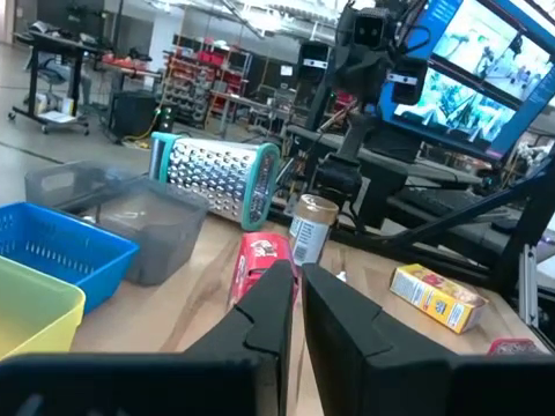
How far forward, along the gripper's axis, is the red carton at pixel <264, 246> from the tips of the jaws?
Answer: 19.2 centimeters
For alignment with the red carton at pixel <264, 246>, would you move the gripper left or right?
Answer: Left
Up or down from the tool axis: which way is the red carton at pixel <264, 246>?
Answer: Down
